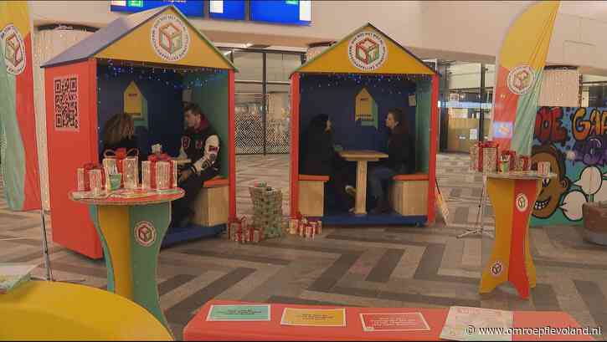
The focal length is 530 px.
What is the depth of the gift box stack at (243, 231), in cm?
554.9
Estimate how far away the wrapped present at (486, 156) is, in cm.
419.1
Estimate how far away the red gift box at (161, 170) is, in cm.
336.7
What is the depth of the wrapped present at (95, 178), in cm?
327.3
